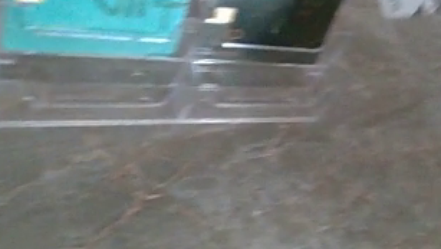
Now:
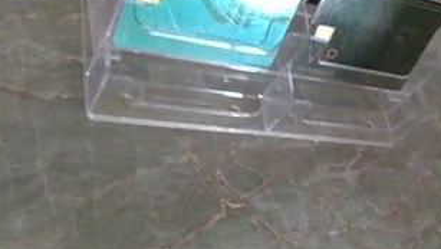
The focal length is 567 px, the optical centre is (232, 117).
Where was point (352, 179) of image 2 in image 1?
[275, 157]
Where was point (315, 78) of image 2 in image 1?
[223, 61]
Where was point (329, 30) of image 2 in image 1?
[230, 12]
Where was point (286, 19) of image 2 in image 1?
[181, 5]
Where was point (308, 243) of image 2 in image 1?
[231, 226]
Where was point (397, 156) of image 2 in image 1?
[321, 129]
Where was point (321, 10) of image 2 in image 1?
out of view
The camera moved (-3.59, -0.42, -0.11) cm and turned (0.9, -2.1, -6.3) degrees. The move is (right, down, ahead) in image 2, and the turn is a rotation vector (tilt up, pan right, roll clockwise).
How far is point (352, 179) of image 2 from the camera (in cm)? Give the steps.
Match in image 1: (275, 157)
Lens distortion: small
With the camera's turn undone = (275, 157) rotated by (-0.9, 2.1, 6.3) degrees = (291, 172)
Disparity in x = 291 − 352 = -61 px
Pixels from centre = 291 − 232 = 59 px
Depth = (focal length × move right − pixels from centre × move ahead) ÷ disparity = (567 × (-3.59) − 59 × (-0.11)) ÷ (-61) = (-2035.53 − (-6.49)) ÷ (-61) = -2029.04 ÷ (-61) = 33.3 cm
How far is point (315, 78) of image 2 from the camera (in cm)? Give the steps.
Match in image 1: (223, 61)
Lens distortion: small
With the camera's turn undone = (223, 61) rotated by (-0.9, 2.1, 6.3) degrees = (249, 70)
Disparity in x = 249 − 315 = -66 px
Pixels from centre = 249 − 232 = 17 px
Depth = (focal length × move right − pixels from centre × move ahead) ÷ disparity = (567 × (-3.59) − 17 × (-0.11)) ÷ (-66) = (-2035.53 − (-1.87)) ÷ (-66) = -2033.66 ÷ (-66) = 30.8 cm
